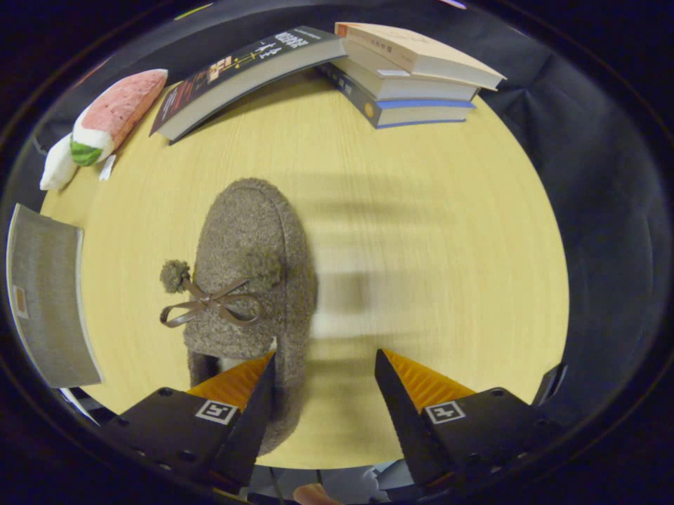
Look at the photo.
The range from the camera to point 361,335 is 17 centimetres.
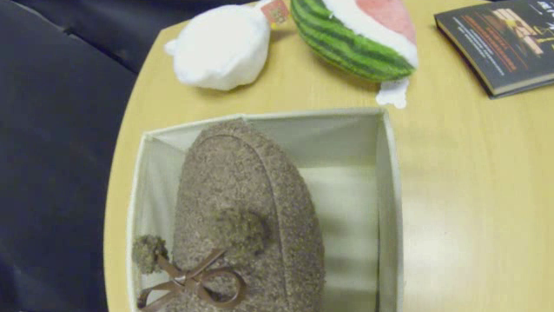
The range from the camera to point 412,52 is 27 centimetres.
